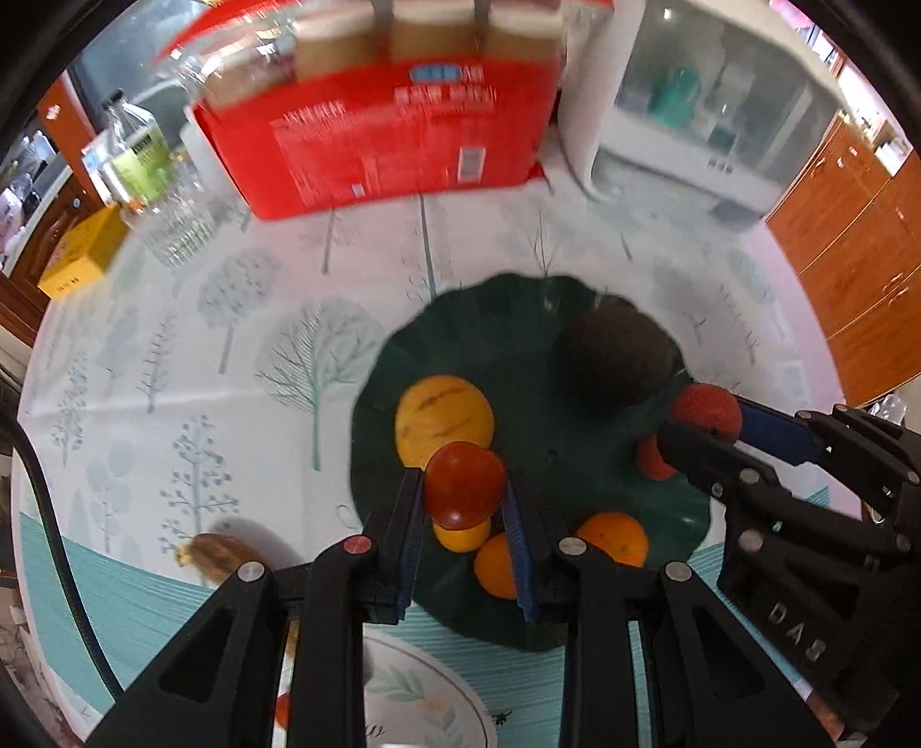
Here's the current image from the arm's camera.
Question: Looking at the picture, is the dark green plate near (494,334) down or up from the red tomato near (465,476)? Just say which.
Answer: Up

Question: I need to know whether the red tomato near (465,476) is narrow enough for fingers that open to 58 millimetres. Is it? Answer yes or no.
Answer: Yes

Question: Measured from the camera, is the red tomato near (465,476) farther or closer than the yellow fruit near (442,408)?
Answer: Closer

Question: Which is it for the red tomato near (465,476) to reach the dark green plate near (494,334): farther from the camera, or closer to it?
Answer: Farther

